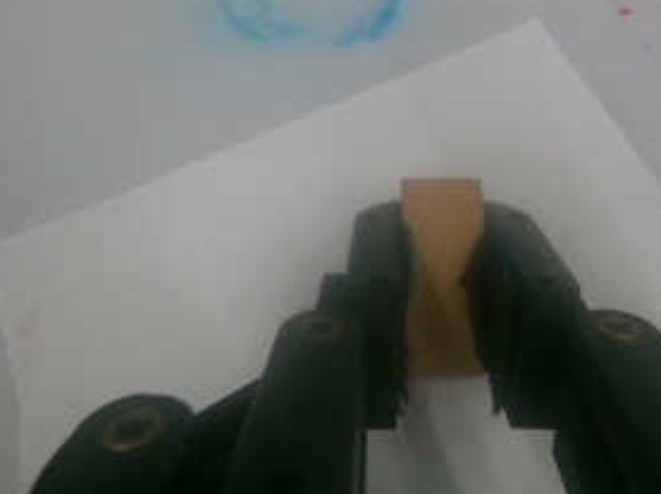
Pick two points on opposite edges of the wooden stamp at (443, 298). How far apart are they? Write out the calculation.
True size ~ 3.5 cm
Edges: (443, 180), (443, 375)
Size in pixels = 375 - 180 = 195 px
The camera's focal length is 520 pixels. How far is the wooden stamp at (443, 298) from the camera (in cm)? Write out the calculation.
Depth = focal length * true size / size in pixels = 520 * 3.5 / 195 = 9.3 cm
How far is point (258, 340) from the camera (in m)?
0.108
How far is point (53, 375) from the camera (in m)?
0.103
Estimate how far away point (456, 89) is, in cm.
13.0
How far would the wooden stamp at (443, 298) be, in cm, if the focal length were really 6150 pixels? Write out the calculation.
Depth = focal length * true size / size in pixels = 6150 * 3.5 / 195 = 110.4 cm
